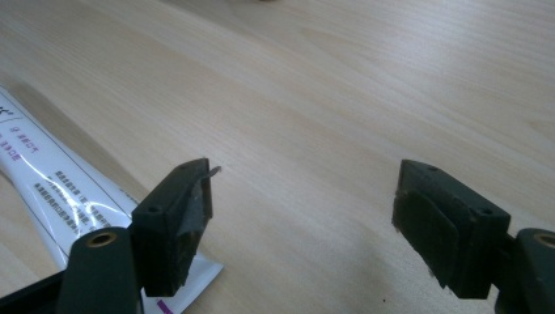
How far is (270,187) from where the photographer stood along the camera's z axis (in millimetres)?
145

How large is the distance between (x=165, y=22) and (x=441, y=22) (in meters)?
0.204

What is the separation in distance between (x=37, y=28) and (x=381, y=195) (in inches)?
11.12

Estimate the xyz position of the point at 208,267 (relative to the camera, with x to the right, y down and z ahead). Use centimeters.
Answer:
(-2.9, 4.7, 12.2)

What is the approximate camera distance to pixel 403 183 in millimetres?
91

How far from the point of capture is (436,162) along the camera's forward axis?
5.80 inches

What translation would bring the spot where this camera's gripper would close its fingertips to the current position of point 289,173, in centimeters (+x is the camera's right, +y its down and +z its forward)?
(-0.2, 0.2, 3.6)

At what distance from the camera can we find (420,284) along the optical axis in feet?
0.392

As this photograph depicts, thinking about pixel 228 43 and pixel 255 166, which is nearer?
pixel 255 166

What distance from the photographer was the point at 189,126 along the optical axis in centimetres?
16.7

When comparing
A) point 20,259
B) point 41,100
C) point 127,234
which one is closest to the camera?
point 127,234

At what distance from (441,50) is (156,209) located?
20.2 centimetres

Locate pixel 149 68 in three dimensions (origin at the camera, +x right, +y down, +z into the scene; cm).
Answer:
(-8.7, -6.0, 19.3)

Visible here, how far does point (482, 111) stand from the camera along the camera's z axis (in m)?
0.162

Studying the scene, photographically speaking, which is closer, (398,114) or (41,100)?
(398,114)

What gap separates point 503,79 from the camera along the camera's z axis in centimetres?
17.3

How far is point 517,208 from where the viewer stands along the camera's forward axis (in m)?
0.133

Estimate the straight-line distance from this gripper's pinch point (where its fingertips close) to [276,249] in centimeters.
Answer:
4.1

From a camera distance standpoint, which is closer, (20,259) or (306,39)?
(20,259)

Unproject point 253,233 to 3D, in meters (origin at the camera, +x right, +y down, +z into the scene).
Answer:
(-0.011, 0.036, 0.134)

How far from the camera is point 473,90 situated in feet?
0.556

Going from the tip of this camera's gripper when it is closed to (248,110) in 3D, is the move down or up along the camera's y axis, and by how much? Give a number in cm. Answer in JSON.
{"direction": "up", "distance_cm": 3.4}

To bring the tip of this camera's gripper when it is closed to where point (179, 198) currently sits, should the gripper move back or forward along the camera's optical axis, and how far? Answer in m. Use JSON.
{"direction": "back", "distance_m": 0.040}

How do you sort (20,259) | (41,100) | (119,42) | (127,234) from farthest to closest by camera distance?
(119,42)
(41,100)
(20,259)
(127,234)

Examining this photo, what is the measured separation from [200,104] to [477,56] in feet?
0.591

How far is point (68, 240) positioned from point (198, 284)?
0.177 feet
